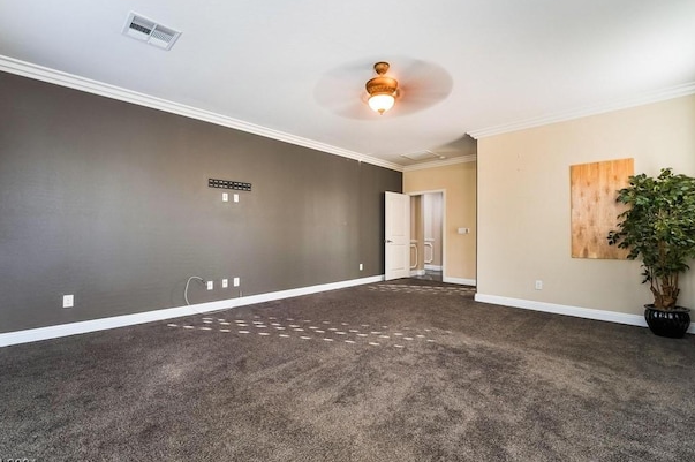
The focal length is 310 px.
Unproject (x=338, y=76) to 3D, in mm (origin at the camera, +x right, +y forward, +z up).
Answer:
(-99, 3242, 1608)

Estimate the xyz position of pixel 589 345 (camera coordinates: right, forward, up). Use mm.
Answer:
(2359, 3076, -1114)

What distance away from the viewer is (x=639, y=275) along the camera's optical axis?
380 cm

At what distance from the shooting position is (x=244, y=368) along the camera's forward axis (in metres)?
2.49

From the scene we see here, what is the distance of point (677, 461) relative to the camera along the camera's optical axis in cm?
153

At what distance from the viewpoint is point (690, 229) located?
10.9 feet

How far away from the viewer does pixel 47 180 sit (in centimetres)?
314

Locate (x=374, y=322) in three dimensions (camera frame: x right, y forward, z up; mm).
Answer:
(322, 3804, -1115)

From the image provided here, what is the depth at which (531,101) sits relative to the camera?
3.91m

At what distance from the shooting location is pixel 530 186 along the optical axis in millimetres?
4573

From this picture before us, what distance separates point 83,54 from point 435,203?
8.40m

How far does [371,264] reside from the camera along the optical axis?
691cm

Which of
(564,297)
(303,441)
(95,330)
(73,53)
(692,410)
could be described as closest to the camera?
(303,441)

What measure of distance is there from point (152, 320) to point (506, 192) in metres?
5.20

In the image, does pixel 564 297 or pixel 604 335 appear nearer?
pixel 604 335

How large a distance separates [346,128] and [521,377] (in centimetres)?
392

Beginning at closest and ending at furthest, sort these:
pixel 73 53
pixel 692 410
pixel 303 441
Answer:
pixel 303 441 → pixel 692 410 → pixel 73 53

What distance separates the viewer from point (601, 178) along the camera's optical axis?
4.02 metres

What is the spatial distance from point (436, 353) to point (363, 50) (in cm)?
281

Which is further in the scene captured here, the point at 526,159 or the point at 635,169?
the point at 526,159

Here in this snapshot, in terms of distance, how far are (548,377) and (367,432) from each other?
5.16ft

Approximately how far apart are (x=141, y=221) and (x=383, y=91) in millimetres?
3206
